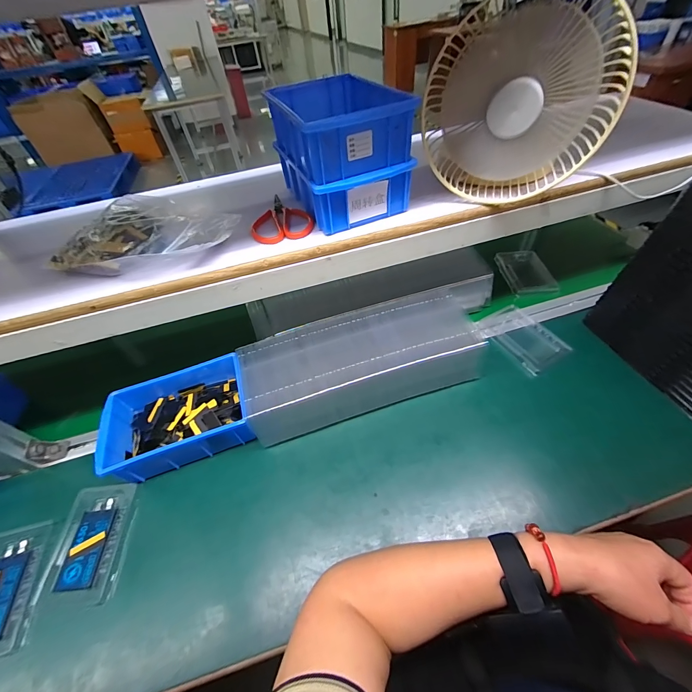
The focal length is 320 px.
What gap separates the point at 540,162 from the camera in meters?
0.407

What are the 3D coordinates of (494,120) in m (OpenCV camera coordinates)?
(0.168, -0.254, 0.359)

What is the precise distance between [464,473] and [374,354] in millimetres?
196

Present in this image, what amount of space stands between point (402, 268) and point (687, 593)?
50.4 centimetres

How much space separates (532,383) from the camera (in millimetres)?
503

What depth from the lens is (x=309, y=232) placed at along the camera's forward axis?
0.414 meters

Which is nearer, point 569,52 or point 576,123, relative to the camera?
point 569,52

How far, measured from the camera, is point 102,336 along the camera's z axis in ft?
1.282

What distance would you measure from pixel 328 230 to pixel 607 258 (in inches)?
28.08

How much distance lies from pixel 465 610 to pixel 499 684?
18.3 centimetres

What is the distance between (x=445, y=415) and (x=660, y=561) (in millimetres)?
250

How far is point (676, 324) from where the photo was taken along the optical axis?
1.425ft

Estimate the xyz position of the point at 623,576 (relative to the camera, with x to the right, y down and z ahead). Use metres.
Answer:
(0.233, 0.193, 0.268)

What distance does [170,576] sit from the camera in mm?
374

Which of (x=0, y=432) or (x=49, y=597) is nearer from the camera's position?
(x=49, y=597)

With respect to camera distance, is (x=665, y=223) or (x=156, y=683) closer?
(x=156, y=683)

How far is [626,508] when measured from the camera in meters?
0.389

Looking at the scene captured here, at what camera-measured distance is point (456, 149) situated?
41.1 centimetres

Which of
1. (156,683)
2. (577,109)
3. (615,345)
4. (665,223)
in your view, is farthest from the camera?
(615,345)

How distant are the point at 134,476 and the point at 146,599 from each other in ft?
0.466

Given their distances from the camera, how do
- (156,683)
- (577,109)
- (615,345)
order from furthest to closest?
(615,345) → (577,109) → (156,683)

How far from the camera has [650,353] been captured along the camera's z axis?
474 mm

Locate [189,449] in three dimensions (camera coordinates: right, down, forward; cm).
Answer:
(-21.2, 14.1, 43.4)
